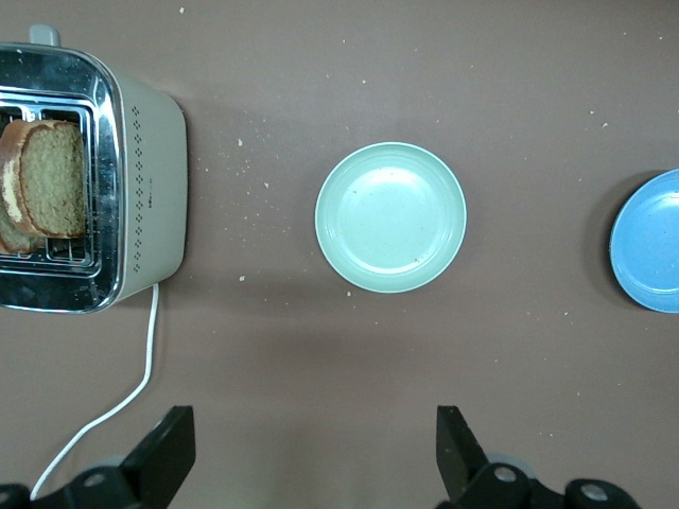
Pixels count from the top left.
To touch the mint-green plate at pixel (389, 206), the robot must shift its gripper 73 millimeters to the right, 99 millimeters up and 404 millimeters forward.
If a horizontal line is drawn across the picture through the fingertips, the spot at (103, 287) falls above it.
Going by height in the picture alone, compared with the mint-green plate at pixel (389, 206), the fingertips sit lower.
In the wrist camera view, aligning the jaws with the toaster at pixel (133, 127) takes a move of 195 millimeters to the left and 169 millimeters up.
